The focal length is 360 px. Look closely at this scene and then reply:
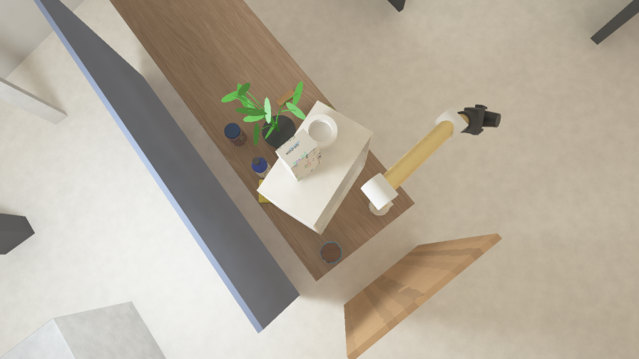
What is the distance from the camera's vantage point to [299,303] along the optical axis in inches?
83.41

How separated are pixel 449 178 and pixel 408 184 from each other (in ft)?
0.83

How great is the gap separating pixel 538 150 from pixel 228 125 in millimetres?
1850

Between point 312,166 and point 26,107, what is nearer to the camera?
point 312,166

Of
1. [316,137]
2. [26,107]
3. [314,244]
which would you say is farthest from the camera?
[26,107]

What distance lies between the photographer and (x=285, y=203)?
1138mm

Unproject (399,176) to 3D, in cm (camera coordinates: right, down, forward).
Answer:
(20.9, -0.8, 94.5)

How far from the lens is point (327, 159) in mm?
1159

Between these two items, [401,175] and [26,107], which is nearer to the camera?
[401,175]

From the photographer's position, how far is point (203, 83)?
175.2cm

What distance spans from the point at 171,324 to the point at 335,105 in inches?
65.72

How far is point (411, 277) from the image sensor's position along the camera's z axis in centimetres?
138.6

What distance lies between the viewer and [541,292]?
205.5 cm

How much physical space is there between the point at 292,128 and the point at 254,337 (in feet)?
4.20

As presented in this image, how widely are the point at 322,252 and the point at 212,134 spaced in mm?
762

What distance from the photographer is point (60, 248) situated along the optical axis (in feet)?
7.44

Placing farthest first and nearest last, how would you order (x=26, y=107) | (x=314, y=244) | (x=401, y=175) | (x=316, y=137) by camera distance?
(x=26, y=107), (x=314, y=244), (x=316, y=137), (x=401, y=175)

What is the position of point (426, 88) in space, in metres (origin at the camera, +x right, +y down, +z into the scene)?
(0.694, -0.588, 2.349)

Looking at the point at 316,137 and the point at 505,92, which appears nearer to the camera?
the point at 316,137

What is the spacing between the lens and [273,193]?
3.761 feet

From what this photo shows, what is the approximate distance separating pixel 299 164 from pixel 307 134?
0.09 meters

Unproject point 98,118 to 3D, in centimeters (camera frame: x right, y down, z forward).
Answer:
(-148.1, -40.9, 243.9)

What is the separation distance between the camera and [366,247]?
7.095 feet
